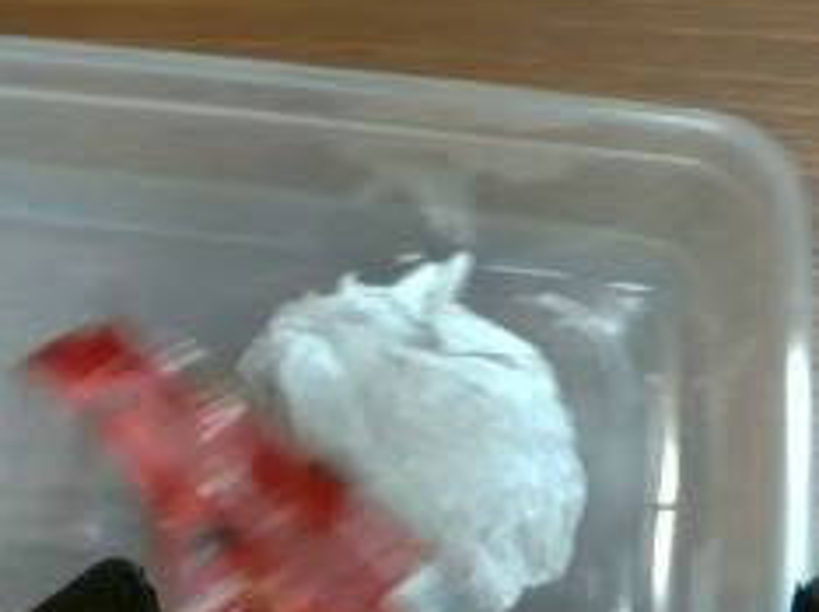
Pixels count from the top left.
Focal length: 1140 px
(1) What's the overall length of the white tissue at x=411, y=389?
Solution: About 87 mm
